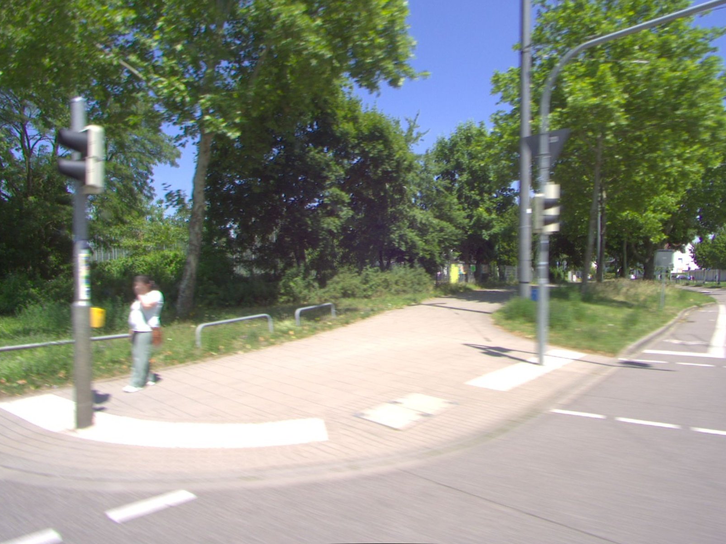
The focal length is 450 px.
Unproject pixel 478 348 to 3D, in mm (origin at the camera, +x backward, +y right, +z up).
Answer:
(-9079, 2394, -1515)

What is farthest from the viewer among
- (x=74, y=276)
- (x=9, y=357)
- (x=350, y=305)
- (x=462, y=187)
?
(x=462, y=187)

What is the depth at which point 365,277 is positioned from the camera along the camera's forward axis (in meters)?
19.2

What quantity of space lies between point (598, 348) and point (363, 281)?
1104 centimetres

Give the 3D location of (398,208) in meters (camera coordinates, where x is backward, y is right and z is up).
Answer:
(-23.55, 1.90, 3.20)

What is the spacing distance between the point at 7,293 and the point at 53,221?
7.16m

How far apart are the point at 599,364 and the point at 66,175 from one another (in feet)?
80.6

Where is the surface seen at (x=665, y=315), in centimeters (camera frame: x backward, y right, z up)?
(-1610, 1127, -155)

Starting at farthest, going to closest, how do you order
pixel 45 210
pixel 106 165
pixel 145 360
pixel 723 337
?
pixel 45 210 > pixel 723 337 > pixel 145 360 > pixel 106 165

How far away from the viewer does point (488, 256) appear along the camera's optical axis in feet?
99.3

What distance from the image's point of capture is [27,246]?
60.3 feet

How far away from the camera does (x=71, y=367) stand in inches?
252

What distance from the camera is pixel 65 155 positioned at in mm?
4295

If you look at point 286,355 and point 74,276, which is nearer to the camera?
point 286,355

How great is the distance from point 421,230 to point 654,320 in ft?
43.4

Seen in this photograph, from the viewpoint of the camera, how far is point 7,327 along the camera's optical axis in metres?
10.1

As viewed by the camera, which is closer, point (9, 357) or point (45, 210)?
point (9, 357)

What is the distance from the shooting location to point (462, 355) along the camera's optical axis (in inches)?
328

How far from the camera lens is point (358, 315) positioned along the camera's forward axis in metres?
13.0

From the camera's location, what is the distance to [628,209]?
2750 centimetres

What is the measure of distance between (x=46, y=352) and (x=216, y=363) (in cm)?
248

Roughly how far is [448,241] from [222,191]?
449 inches

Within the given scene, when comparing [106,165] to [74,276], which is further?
[74,276]
